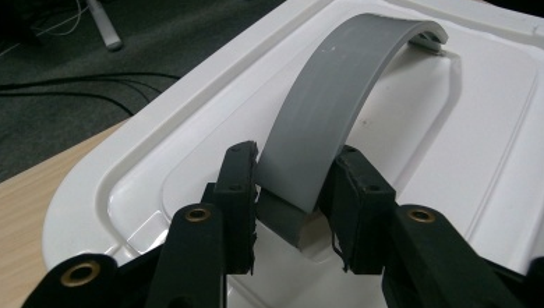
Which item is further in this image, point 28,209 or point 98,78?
point 98,78

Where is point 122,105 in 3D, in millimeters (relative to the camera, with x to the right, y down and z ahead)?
(-607, -198, 1207)

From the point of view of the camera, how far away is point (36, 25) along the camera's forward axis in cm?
155.4

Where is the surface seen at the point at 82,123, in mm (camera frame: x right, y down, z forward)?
(-741, -120, 1163)

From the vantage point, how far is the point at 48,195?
0.269 meters

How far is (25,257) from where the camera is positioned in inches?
9.34

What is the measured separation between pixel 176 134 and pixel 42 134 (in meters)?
1.249

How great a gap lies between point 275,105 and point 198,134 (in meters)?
0.054

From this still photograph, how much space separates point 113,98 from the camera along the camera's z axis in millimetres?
1235

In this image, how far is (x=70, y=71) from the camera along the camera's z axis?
1336 mm

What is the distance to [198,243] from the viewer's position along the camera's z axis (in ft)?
0.197

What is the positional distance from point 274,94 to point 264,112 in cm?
1.8

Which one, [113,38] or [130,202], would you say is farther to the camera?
[113,38]

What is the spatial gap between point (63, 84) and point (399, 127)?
151.1 cm

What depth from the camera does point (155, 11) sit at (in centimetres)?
158.3

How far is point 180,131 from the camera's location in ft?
0.658

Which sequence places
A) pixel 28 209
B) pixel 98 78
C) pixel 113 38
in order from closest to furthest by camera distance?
pixel 28 209, pixel 98 78, pixel 113 38

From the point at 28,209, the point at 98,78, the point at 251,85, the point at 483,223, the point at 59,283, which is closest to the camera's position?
the point at 59,283

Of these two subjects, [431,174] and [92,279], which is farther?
[431,174]

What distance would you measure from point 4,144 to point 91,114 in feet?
1.058

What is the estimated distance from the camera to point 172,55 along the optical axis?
1.373 m

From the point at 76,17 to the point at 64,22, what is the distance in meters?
0.064

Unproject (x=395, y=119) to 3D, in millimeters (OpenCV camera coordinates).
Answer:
(76, -22, 189)
